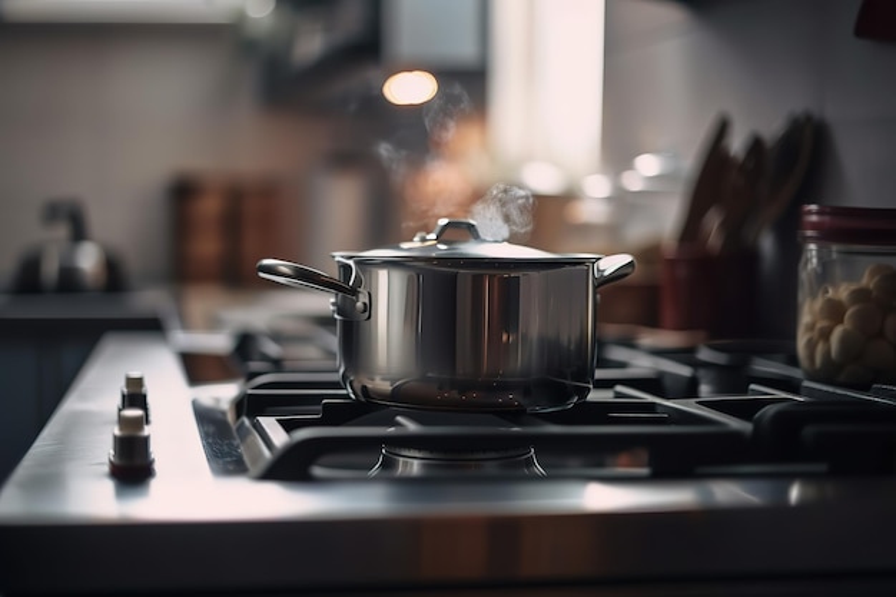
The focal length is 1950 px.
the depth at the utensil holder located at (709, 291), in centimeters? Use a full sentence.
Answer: The utensil holder located at (709, 291) sits 230.4 centimeters from the camera.
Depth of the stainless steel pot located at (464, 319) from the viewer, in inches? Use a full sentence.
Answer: Relative to the camera, the stainless steel pot located at (464, 319) sits at a depth of 61.1 inches.
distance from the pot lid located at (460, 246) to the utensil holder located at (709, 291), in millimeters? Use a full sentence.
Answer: Measured in 3D, the distance from the pot lid located at (460, 246) to the utensil holder located at (709, 291) is 763 millimeters.
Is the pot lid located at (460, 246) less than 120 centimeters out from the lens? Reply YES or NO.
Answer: NO
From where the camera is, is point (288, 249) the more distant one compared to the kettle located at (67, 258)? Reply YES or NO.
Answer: YES
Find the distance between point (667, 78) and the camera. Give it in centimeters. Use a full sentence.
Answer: In camera coordinates, point (667, 78) has a depth of 261.5 centimeters.
